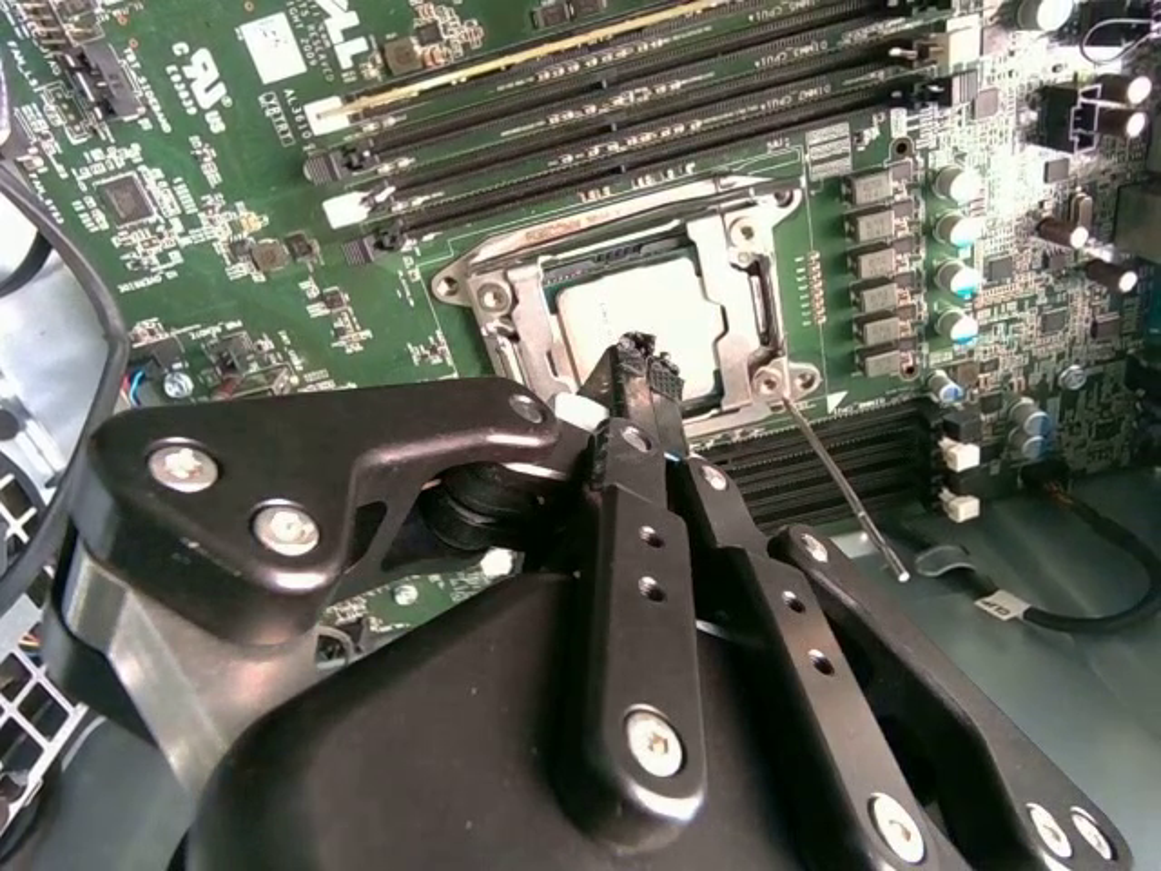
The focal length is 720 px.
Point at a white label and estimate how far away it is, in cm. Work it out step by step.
Location: (273, 44)
Edge pixels: (252, 57), (296, 39)
Apparent size = √((296 - 252)² + (57 - 39)²) = 48 px
True size ≈ 1.2 cm
Depth = focal length · true size / apparent size = 720 · 1.2 / 48 = 18.0 cm
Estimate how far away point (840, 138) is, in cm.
18.4
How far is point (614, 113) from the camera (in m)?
0.177
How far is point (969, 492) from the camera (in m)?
0.223
